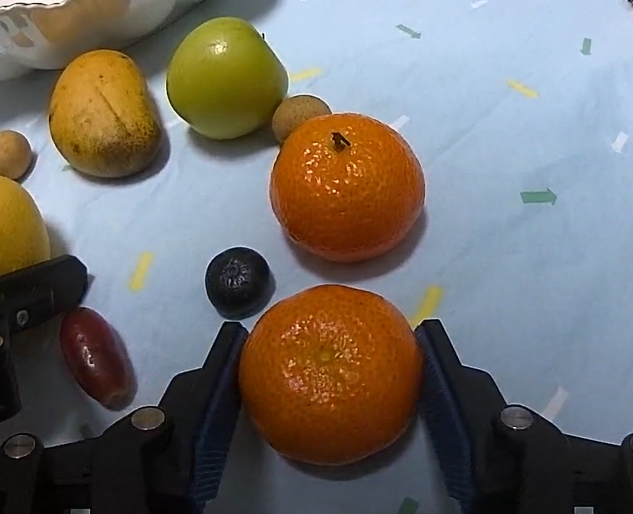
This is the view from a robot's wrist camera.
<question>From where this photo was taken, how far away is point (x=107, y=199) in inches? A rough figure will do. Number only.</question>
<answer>7</answer>
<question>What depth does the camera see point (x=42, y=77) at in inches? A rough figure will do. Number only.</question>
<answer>9</answer>
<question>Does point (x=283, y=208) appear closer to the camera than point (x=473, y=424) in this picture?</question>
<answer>Nope</answer>
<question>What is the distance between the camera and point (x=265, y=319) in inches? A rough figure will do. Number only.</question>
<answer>4</answer>
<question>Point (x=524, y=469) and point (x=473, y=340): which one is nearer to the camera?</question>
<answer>point (x=524, y=469)</answer>
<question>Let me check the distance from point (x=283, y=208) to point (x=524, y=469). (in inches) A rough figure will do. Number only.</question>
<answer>4</answer>
